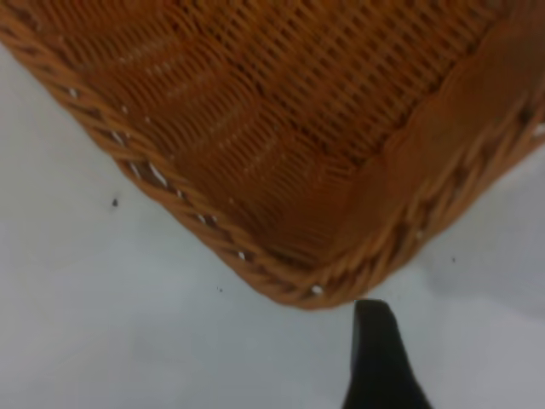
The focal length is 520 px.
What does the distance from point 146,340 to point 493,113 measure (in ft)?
0.79

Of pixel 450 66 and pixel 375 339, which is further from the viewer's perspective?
pixel 450 66

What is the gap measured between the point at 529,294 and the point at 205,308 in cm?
17.0

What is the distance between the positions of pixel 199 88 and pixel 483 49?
0.13 meters

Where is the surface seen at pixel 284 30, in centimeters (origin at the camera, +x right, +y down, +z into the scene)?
(0.8, -8.8, 25.7)

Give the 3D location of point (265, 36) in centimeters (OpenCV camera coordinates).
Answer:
(-0.1, -8.6, 25.9)

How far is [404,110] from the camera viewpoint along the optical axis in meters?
0.24

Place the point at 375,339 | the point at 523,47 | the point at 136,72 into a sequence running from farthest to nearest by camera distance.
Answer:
the point at 136,72 → the point at 523,47 → the point at 375,339

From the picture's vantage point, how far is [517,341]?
25.2cm

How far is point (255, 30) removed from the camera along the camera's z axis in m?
0.26

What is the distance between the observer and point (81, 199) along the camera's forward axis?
0.32 metres

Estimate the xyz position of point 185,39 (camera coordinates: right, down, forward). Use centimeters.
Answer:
(-4.2, -8.5, 26.1)

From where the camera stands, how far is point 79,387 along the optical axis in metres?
0.34

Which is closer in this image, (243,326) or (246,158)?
(246,158)

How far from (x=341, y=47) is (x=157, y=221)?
141 millimetres

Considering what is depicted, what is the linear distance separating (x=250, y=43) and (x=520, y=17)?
0.12 meters

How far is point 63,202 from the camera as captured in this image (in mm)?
322

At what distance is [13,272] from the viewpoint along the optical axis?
1.117 feet

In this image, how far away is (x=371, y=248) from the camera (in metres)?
0.17

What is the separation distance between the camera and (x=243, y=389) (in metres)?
0.30

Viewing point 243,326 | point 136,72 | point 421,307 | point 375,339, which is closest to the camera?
point 375,339

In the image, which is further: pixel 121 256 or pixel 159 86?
pixel 121 256

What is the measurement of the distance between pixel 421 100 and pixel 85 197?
0.20 metres
